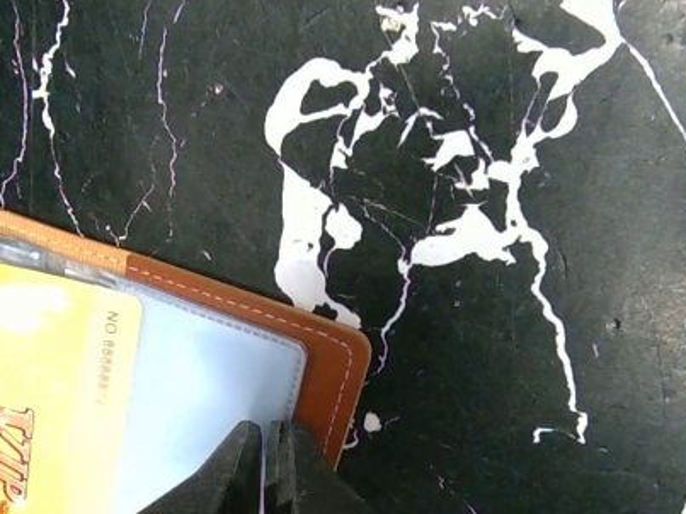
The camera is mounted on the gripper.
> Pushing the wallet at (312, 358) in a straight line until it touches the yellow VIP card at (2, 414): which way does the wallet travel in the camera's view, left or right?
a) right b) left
b
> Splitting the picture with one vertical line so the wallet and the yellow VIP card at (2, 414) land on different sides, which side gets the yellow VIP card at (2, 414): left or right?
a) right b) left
b
